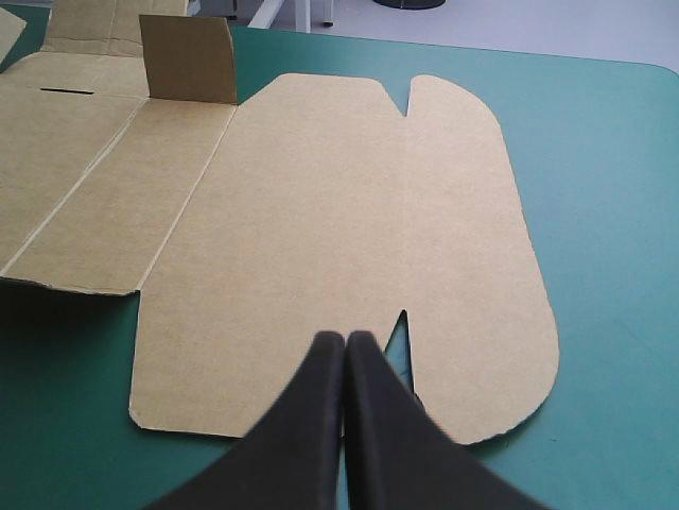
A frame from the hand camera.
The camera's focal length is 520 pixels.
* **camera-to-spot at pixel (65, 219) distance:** 40.1 centimeters
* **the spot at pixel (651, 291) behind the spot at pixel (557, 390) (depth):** 6.5 centimeters
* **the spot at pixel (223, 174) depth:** 45.6 centimeters
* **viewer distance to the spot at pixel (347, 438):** 10.1 centimeters
